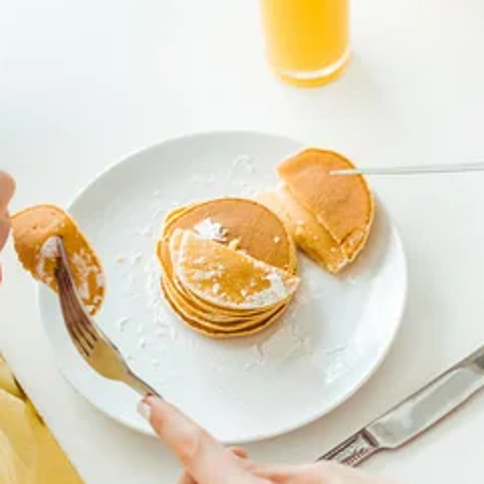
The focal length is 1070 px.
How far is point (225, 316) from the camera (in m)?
0.89
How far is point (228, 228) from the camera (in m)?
0.89
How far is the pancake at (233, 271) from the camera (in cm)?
85.6
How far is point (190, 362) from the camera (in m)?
0.90
